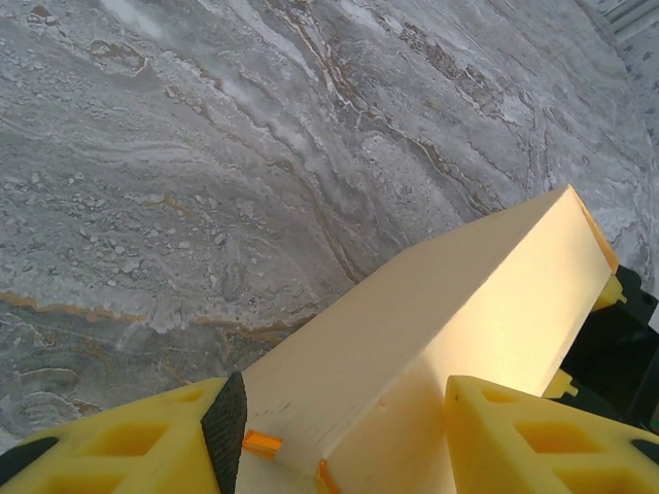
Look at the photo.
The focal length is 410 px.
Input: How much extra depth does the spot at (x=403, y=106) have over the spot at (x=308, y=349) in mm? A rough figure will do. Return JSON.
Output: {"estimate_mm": 130}
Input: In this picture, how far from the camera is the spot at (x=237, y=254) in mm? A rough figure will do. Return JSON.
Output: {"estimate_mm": 183}
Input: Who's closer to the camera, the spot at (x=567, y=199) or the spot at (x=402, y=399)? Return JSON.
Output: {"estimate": "spot at (x=402, y=399)"}
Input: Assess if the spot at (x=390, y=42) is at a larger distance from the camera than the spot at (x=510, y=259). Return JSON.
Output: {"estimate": true}
